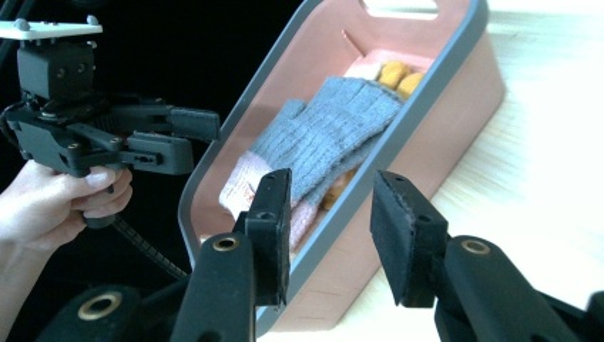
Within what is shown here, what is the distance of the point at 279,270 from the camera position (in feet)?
0.250

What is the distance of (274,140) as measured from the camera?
0.852ft

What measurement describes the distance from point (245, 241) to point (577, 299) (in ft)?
0.594

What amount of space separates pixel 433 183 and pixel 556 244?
7.5cm

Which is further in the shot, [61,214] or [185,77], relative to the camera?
[185,77]

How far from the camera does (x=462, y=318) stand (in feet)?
0.200

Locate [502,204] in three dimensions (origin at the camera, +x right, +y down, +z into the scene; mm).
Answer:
(127, 21, 195)

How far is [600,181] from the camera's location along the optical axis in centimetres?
16.7

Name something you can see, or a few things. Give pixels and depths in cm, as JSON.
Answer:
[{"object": "bin", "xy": [456, 91], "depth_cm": 18.0}, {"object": "grey glove", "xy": [335, 128], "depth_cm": 22.9}]

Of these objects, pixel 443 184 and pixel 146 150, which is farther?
pixel 443 184

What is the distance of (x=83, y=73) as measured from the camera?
242 millimetres

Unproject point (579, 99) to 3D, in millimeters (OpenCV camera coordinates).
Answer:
(170, -44, 189)

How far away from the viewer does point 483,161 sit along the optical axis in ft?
0.700

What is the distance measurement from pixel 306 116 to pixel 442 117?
111 mm

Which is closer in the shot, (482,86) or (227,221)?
(482,86)

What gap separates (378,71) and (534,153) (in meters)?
0.138

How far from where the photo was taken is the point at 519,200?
189mm

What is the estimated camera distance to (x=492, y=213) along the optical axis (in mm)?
197
